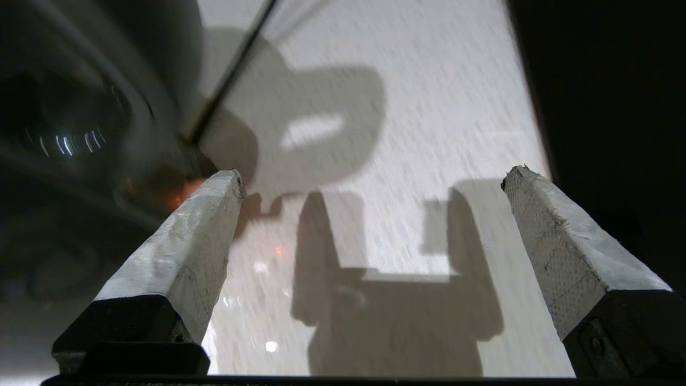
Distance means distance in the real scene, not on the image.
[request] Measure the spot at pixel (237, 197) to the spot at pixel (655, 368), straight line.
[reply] Roughly 11.2 cm in a straight line.
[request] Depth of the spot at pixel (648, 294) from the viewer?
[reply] I'd estimate 6.8 cm.
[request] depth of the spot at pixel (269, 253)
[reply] The spot at pixel (269, 253) sits about 18.5 cm away.
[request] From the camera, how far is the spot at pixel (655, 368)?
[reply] Roughly 6.0 cm.
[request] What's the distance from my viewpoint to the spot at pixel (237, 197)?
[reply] The spot at pixel (237, 197) sits about 11.9 cm away.
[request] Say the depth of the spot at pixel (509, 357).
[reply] It's roughly 14.5 cm from the lens.
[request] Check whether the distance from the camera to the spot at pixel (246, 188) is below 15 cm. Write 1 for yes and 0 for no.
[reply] 0
